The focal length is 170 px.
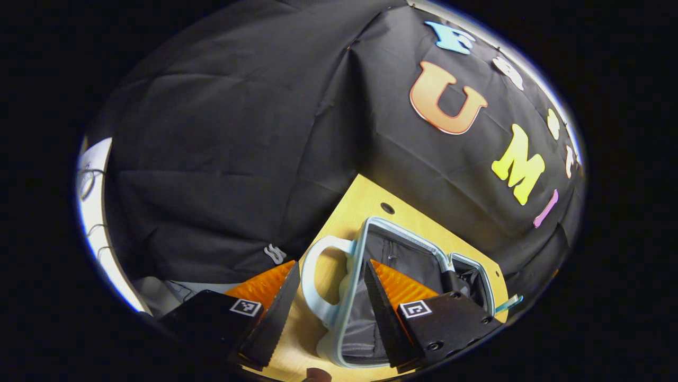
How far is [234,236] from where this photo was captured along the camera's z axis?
2.137 feet

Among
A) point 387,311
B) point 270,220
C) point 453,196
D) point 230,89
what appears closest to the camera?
point 387,311

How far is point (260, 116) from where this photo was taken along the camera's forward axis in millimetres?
445

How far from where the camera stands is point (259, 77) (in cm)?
35.7

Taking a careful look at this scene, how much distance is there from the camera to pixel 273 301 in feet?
0.248

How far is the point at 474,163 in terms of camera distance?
482 millimetres

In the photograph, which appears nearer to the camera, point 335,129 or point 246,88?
point 246,88

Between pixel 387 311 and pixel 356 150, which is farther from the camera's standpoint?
pixel 356 150

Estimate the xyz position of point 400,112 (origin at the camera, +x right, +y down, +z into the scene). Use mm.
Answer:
(224, -331, 507)

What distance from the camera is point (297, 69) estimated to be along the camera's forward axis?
39.5 centimetres

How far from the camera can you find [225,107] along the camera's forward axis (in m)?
0.364

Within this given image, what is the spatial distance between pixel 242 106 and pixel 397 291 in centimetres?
58.4

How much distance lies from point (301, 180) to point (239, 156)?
26.8 cm

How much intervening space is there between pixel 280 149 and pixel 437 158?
56.4 centimetres

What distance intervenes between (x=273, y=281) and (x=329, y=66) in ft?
2.193

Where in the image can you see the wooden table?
(365, 196)

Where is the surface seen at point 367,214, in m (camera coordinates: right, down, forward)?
(0.076, 0.057, 0.415)

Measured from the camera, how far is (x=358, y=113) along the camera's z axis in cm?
54.4

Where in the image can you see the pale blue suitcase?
(354, 276)
